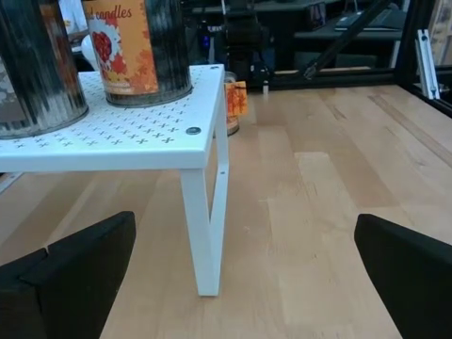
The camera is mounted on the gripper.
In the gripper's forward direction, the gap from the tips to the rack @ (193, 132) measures 4 inches.
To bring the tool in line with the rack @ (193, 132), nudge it left.
